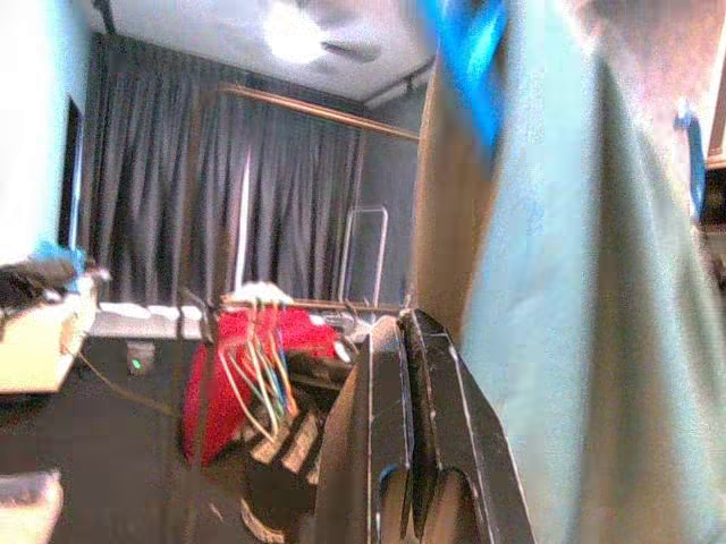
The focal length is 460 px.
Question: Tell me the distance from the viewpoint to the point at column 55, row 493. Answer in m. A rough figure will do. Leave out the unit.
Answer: 0.98

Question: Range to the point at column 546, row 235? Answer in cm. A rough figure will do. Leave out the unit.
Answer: 11

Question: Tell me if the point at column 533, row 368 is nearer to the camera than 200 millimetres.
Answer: yep

